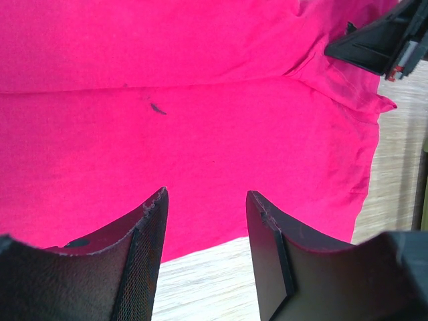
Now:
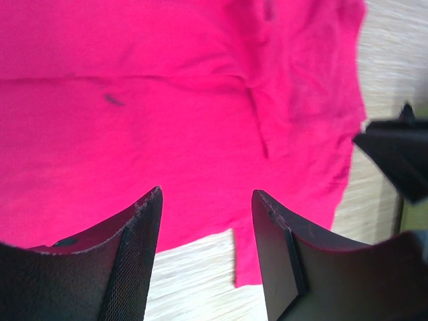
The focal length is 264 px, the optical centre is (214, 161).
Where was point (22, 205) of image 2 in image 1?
[75, 202]
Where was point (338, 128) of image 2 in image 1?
[358, 139]
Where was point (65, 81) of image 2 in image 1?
[118, 90]
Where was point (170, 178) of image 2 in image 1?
[204, 182]
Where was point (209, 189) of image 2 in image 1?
[239, 194]
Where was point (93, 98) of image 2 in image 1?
[141, 106]
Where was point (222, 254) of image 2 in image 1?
[248, 258]
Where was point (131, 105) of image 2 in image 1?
[173, 114]
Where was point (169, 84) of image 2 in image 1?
[207, 95]
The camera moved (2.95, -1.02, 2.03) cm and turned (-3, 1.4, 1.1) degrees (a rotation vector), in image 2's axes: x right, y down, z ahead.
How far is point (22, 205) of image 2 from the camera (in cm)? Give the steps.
Same point in image 1: (75, 202)
Lens distortion: small
Without the rotation = (75, 202) rotated by (3, -1.4, -1.1) degrees = (68, 191)
Parallax in x = 68 − 22 = 46 px
Pixels from centre = 68 − 214 = -146 px
Depth = (focal length × move right − pixels from centre × move ahead) ÷ parallax = (264 × 2.95 − (-146) × 2.03) ÷ 46 = (778.8 − (-296.38)) ÷ 46 = 1075.18 ÷ 46 = 23.4 cm
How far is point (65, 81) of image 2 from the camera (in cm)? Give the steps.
Same point in image 1: (118, 90)
Lens distortion: small
Without the rotation = (118, 90) rotated by (3, -1.4, -1.1) degrees = (108, 76)
Parallax in x = 108 − 65 = 43 px
Pixels from centre = 108 − 214 = -106 px
Depth = (focal length × move right − pixels from centre × move ahead) ÷ parallax = (264 × 2.95 − (-106) × 2.03) ÷ 43 = (778.8 − (-215.18)) ÷ 43 = 993.98 ÷ 43 = 23.1 cm
